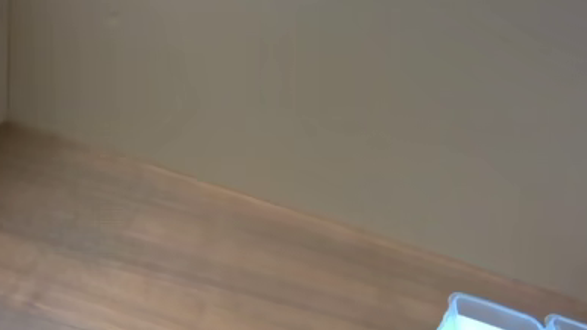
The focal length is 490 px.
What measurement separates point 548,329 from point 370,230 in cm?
31.9

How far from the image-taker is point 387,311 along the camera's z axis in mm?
753

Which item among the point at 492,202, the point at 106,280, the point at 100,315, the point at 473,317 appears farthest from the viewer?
the point at 492,202

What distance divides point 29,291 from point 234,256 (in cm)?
29.5

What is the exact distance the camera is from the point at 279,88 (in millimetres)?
774

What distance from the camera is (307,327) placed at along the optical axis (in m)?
0.677

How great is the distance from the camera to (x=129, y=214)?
2.506 ft

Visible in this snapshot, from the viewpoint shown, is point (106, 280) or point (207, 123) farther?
point (207, 123)

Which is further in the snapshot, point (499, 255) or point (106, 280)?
point (499, 255)

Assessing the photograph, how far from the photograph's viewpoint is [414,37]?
2.330 ft

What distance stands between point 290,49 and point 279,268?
0.334 meters

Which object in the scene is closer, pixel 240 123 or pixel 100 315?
pixel 100 315

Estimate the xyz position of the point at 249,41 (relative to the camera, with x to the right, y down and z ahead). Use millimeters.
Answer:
(-67, -183, 739)

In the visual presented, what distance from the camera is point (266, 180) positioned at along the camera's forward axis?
87.3cm

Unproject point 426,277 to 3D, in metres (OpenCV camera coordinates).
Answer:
(0.224, 0.193, 0.851)

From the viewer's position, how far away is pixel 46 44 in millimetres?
779

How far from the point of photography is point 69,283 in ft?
2.013

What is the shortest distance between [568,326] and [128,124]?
0.748 meters

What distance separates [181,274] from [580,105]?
0.616 meters

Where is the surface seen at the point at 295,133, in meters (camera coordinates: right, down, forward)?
(0.000, -0.050, 0.816)

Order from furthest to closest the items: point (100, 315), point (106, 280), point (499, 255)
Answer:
1. point (499, 255)
2. point (106, 280)
3. point (100, 315)

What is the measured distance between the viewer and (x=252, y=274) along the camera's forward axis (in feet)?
2.400

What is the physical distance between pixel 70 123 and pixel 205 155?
252 mm
